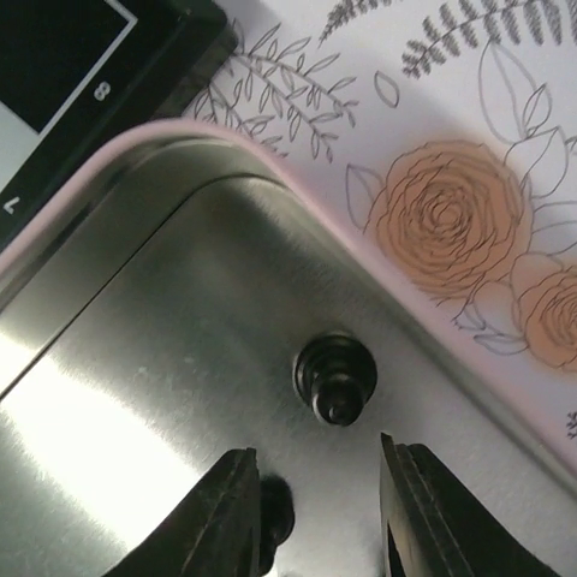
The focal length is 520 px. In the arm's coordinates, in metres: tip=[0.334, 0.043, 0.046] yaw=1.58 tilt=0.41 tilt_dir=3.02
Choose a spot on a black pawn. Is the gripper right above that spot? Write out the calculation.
Black pawn: pixel (335, 379)
Where the gripper would land: (324, 424)
Offset right in the picture ≈ 0.002 m
Offset up in the picture ≈ 0.016 m
Picture right, in the arm's axes = (cos(yaw), sin(yaw)) = (cos(1.58), sin(1.58)) = (-0.009, 1.000)
Picture up, in the arm's axes = (-sin(yaw), cos(yaw)) = (-1.000, -0.009)
Move = offset right × picture right + offset up × picture up = 0.002 × (-0.009, 1.000) + 0.016 × (-1.000, -0.009) = (-0.016, 0.002) m
Target = tip + move = (0.334, 0.043) + (-0.016, 0.002) = (0.318, 0.045) m
Length of the move = √((-0.016)² + 0.002²) = 0.016 m
Lined up (within 0.02 m)? 0.016 < 0.02, so yes
